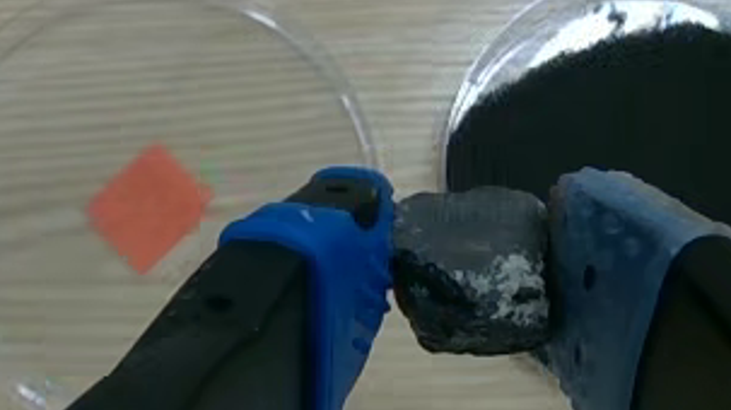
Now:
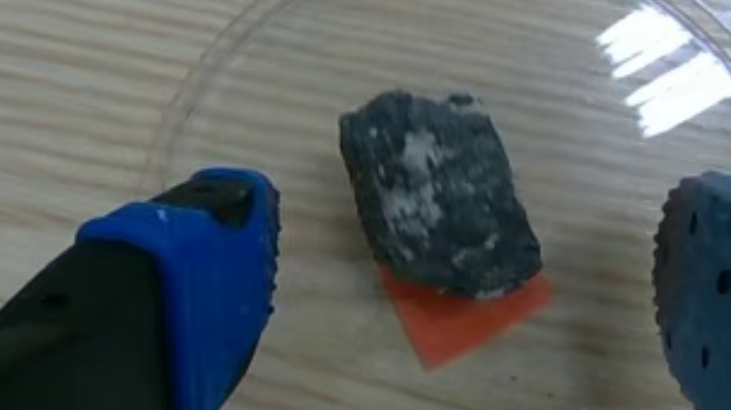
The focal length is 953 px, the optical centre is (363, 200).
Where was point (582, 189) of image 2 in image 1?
[211, 119]
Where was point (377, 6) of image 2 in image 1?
[48, 41]
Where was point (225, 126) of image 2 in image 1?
out of view
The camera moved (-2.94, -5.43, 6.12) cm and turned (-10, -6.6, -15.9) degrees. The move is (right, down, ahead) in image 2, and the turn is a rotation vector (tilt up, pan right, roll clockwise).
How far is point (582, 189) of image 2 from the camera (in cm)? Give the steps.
Match in image 1: (211, 119)
Lens distortion: small
With the camera's turn undone = (211, 119) rotated by (10, 6.6, 15.9) degrees = (370, -74)
Shift in y = -74 − 189 = -263 px
Pixels from centre = -74 − 200 = -274 px
Depth = (focal length × move down − pixels from centre × move ahead) ÷ shift = (953 × (-5.43) − (-274) × 6.12) ÷ (-263) = (-5174.79 − (-1676.88)) ÷ (-263) = -3497.91 ÷ (-263) = 13.3 cm
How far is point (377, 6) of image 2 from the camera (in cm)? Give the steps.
Match in image 1: (48, 41)
Lens distortion: small
With the camera's turn undone = (48, 41) rotated by (10, 6.6, 15.9) degrees = (231, -197)
Shift in y = -197 − 6 = -203 px
Pixels from centre = -197 − 200 = -397 px
Depth = (focal length × move down − pixels from centre × move ahead) ÷ shift = (953 × (-5.43) − (-397) × 6.12) ÷ (-203) = (-5174.79 − (-2429.64)) ÷ (-203) = -2745.15 ÷ (-203) = 13.5 cm
